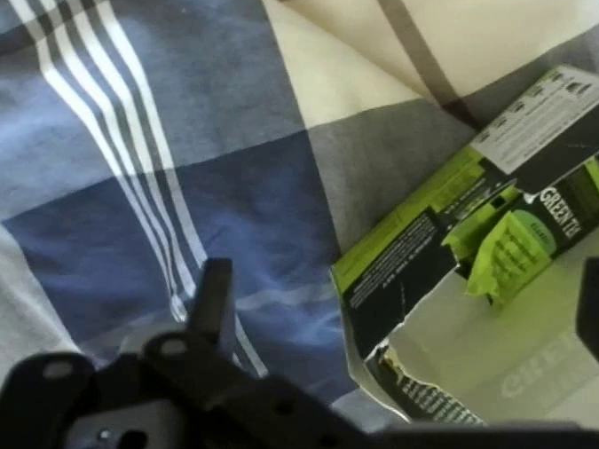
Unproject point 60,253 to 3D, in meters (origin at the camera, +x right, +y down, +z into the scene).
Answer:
(-0.113, 0.014, 0.307)

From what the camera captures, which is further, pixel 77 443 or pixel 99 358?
pixel 99 358

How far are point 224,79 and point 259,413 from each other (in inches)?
8.00

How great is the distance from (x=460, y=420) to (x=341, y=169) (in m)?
0.115

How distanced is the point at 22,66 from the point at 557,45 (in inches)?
9.18

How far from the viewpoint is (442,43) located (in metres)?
0.287

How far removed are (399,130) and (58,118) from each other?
5.89 inches

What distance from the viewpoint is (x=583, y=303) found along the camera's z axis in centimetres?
16.1

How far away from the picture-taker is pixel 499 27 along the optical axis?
0.940ft

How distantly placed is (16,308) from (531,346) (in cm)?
23.6

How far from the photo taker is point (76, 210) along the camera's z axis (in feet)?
0.981

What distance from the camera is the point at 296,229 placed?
298 millimetres

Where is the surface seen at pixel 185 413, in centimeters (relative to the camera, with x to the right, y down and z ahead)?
(-1.8, 3.0, 10.5)

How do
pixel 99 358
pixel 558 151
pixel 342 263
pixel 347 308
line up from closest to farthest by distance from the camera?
pixel 558 151 → pixel 347 308 → pixel 342 263 → pixel 99 358

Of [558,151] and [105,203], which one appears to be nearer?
[558,151]

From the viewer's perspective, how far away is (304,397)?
9.6 centimetres

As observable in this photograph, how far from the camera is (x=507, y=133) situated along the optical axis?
270mm

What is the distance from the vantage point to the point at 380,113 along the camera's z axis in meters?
0.285

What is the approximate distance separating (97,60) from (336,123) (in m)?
0.105

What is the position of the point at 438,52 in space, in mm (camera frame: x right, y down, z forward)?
(62, -77, 289)

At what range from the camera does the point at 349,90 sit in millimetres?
280

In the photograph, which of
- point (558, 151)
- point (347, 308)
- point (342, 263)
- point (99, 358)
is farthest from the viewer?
point (99, 358)

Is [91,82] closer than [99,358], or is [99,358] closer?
[91,82]
